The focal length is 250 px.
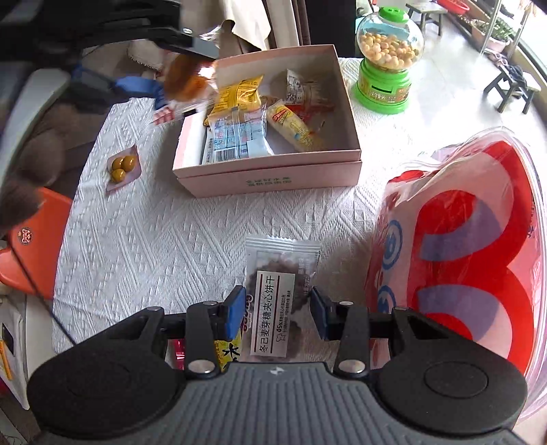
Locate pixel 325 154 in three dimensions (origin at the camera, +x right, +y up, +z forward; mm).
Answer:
(46, 73, 232)

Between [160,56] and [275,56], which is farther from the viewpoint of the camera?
[160,56]

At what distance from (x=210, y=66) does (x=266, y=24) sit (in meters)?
0.733

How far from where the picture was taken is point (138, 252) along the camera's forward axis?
313mm

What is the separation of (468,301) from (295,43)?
1.076 metres

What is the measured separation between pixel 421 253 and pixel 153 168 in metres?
0.368

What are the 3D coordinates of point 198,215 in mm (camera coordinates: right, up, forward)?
(-99, 19, 311)

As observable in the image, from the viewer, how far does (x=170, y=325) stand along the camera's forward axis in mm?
82

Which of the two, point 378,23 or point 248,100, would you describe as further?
point 248,100

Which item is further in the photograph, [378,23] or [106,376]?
[378,23]

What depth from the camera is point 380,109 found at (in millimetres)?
308

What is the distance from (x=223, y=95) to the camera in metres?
0.314

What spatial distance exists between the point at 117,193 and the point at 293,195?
28.7 centimetres

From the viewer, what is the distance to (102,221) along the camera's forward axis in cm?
34.3

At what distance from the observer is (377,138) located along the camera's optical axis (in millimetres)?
301

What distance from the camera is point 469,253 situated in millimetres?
89

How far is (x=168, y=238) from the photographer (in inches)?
12.18
